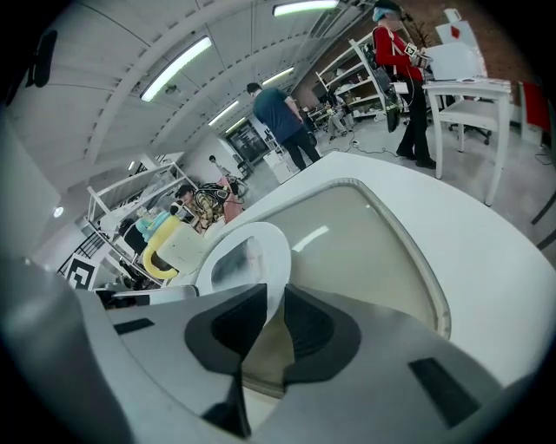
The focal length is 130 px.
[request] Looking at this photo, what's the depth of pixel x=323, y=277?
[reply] Roughly 11.7 centimetres
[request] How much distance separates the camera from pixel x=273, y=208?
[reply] Roughly 26.8 centimetres
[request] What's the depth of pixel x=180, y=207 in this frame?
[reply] Roughly 30.3 centimetres
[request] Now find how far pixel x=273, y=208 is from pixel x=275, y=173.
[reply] Roughly 227.8 centimetres
